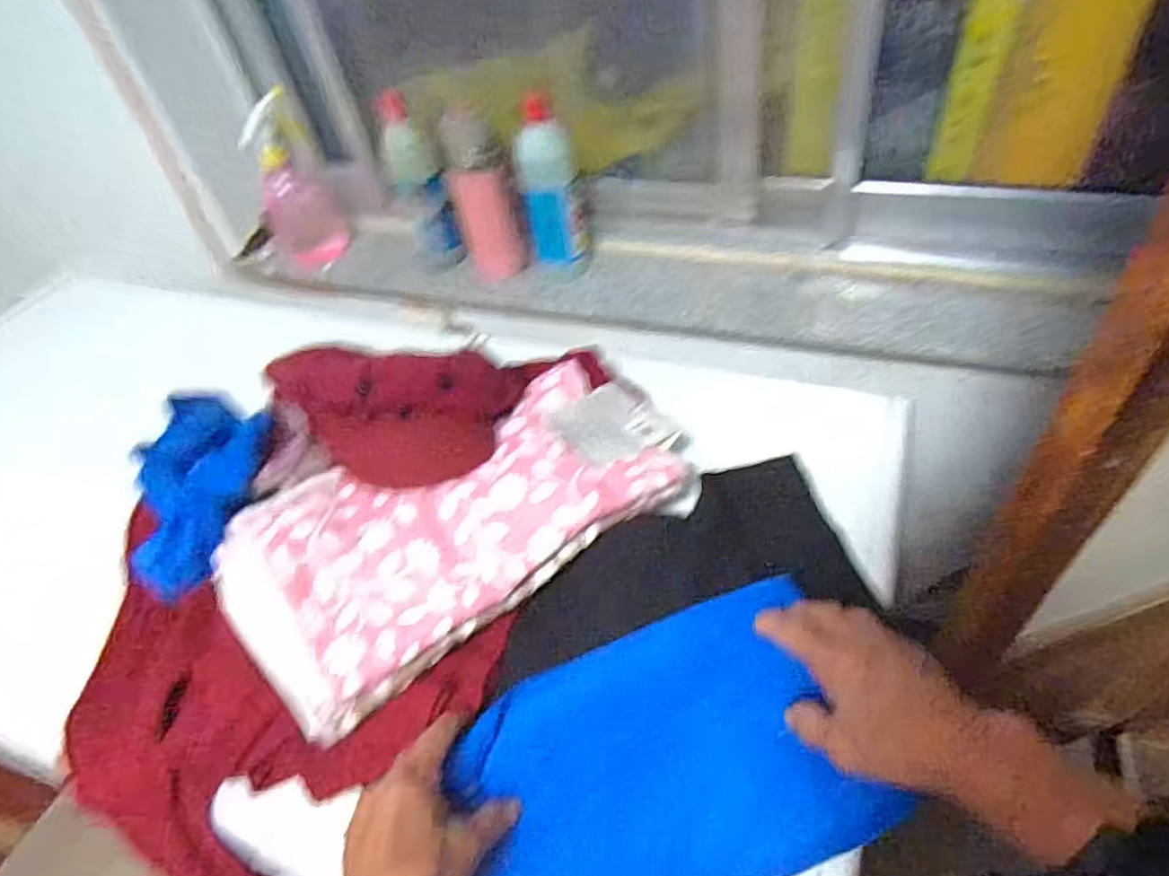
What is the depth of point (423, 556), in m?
0.47
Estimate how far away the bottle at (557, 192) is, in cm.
78.8
